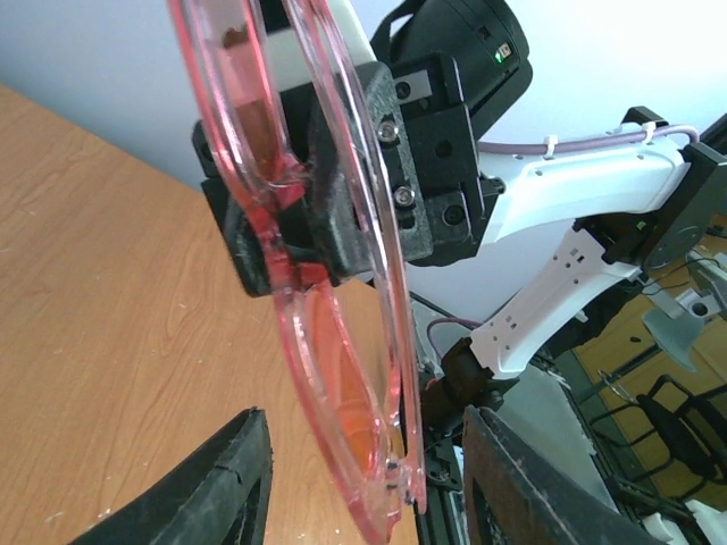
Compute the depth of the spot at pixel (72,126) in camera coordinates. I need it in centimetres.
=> 60.2 centimetres.
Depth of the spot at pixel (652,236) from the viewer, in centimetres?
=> 37.1 centimetres.
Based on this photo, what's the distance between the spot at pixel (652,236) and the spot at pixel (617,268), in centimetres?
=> 4.7 centimetres.
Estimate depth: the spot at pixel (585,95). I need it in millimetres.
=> 689 millimetres.
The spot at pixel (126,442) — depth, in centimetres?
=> 36.4 centimetres.
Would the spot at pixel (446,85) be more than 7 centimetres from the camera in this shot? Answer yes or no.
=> Yes.
